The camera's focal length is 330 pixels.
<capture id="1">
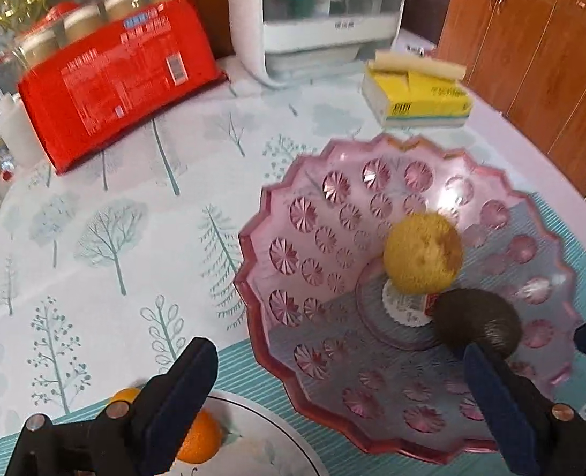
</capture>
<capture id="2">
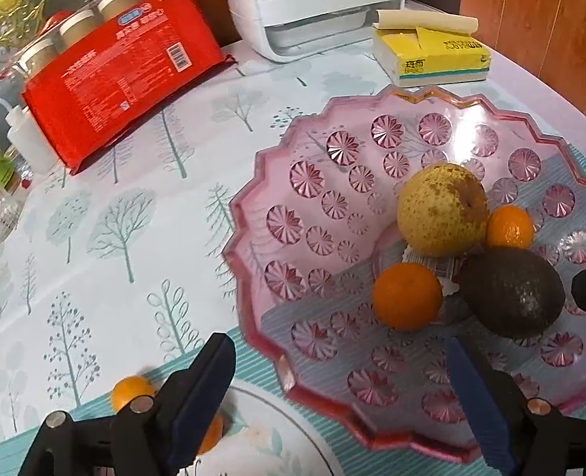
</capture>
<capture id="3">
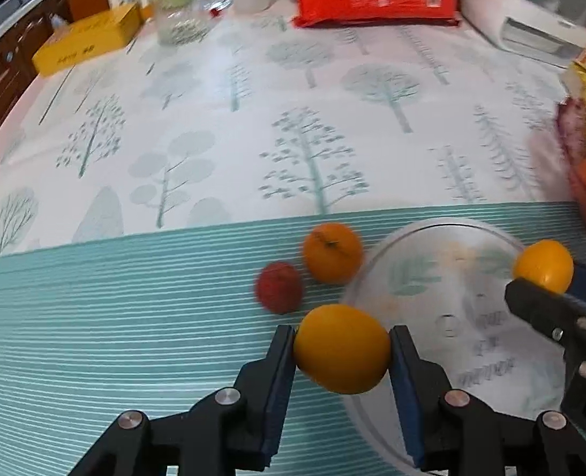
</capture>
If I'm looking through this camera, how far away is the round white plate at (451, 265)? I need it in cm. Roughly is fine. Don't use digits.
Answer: Twenty-two centimetres
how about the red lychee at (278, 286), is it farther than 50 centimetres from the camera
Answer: No
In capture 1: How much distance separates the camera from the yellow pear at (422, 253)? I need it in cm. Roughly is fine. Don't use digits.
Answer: Twenty-three centimetres
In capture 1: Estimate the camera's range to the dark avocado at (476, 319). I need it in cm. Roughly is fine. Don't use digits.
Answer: Twenty centimetres
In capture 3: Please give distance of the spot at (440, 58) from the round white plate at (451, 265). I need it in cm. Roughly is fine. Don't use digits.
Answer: Thirty-two centimetres
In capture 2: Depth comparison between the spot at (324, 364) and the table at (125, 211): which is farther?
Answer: The table at (125, 211)
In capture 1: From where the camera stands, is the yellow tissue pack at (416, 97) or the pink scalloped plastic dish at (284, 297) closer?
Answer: The pink scalloped plastic dish
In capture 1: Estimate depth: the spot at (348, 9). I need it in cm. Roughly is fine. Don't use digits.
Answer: Thirty-nine centimetres
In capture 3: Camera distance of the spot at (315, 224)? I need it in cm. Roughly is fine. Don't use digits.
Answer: Twenty-four centimetres
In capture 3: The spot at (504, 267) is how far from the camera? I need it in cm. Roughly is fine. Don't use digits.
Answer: Twenty-two centimetres
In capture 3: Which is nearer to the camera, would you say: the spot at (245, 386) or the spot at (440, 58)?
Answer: The spot at (245, 386)
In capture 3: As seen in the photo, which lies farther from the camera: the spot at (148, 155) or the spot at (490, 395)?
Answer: The spot at (148, 155)
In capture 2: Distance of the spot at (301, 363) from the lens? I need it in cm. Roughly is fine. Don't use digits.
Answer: Sixteen centimetres
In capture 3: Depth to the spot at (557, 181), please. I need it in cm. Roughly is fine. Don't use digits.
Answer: Twenty-seven centimetres
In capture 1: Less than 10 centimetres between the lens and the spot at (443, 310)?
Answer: No
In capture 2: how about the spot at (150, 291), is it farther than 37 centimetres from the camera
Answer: No
